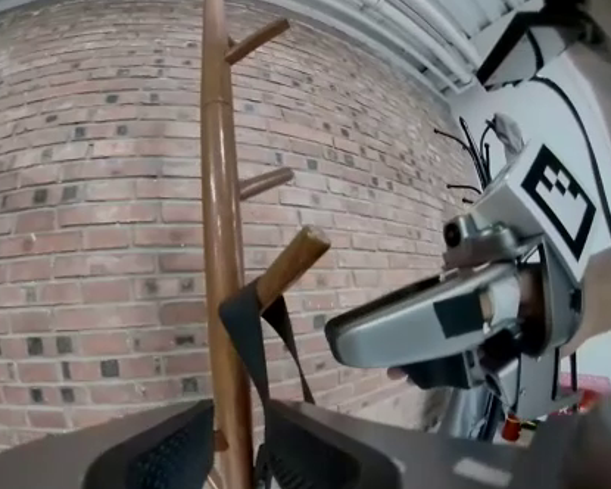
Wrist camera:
### Ranking the pole @ column 218, row 184 and pixel column 392, row 324 by distance from the camera, which comes out farther? Reply in plain English.
The pole @ column 218, row 184, it's more distant.

### What's the camera's distance to pixel column 228, row 111? Reply in plain English.
I'd estimate 8 inches.

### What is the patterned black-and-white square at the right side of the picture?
A fiducial marker

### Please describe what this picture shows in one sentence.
A wooden stand with pegs, one of which has a dark strap looped over it, stands before a brick wall, with gripper jaws at the bottom edge and another mechanical device on the right.

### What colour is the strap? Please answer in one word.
Black

### How far from the camera would you say pixel column 112, row 214 is? Reply in plain English.
It's roughly 15 inches from the lens.

